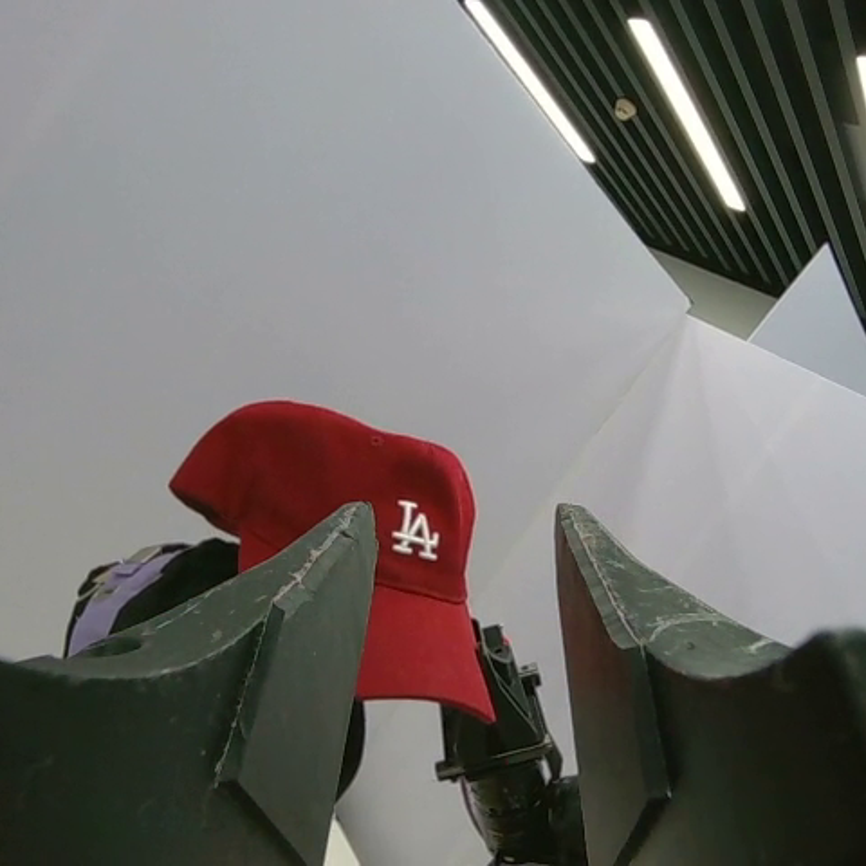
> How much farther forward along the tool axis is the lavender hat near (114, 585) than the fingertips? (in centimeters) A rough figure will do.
Still 14 centimetres.
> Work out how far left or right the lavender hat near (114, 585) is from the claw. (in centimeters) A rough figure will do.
For the lavender hat near (114, 585): 24 centimetres left.
